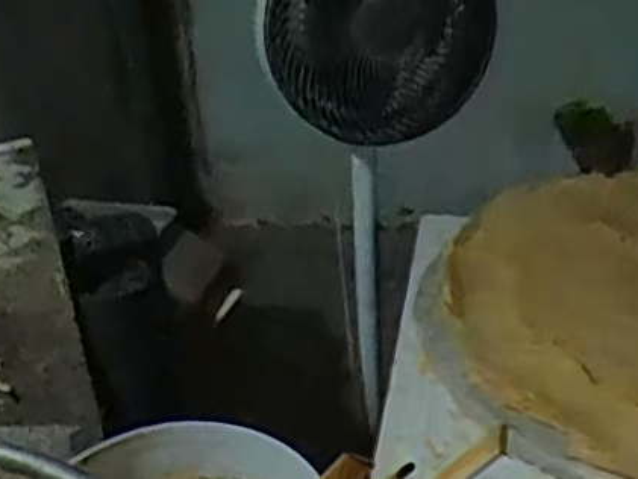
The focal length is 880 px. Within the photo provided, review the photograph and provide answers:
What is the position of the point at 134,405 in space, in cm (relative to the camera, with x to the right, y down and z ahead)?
(-23.7, 21.2, 111.2)

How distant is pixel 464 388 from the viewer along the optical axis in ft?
2.967

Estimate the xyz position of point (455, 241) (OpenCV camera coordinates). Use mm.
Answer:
(172, 3, 1112)

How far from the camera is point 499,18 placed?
3.797 feet

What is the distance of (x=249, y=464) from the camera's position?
2.876 ft

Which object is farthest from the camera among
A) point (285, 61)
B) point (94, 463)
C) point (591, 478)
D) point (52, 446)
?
point (285, 61)

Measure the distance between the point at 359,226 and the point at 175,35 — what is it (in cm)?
121.7

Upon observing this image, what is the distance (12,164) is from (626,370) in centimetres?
71.8

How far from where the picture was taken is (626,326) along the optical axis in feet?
3.336

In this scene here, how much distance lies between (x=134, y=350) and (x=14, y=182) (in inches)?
12.42

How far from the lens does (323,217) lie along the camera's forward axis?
2.695m

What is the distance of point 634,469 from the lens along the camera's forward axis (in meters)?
0.774

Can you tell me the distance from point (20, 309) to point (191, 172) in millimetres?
1911

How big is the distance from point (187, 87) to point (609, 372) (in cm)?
173.0

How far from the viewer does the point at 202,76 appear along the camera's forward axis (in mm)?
2470

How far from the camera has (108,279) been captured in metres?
1.039

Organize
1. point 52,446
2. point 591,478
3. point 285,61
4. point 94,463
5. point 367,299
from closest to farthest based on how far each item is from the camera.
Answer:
point 591,478 < point 94,463 < point 52,446 < point 285,61 < point 367,299

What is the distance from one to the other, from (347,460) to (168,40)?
184.0cm

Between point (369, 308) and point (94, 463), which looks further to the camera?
point (369, 308)

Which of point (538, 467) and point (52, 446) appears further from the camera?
point (52, 446)

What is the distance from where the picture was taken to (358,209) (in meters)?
1.358

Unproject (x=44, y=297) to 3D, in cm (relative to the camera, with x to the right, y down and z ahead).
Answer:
(-29.2, 6.2, 92.3)

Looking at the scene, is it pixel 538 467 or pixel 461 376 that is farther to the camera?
pixel 461 376
